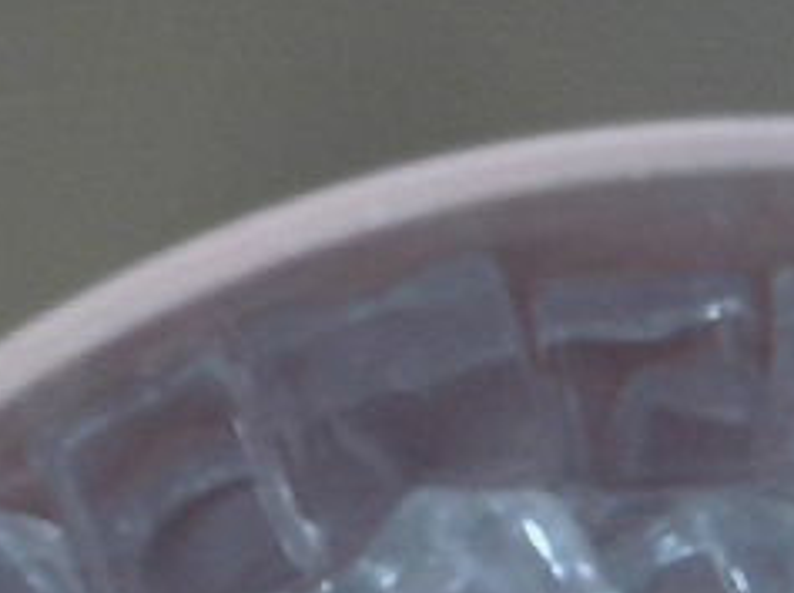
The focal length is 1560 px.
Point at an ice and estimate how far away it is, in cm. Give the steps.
Position in the image: (648, 353)
Opposite edges: (645, 280), (653, 484)
Apparent span = sqrt((653 - 645)^2 + (484 - 280)^2) = 204 px
Actual span ≈ 2.4 cm
Distance = focal length * actual span / apparent span = 1560 * 2.4 / 204 = 18.4 cm
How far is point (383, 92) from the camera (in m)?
0.204
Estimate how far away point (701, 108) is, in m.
0.203
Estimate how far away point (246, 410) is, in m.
0.184
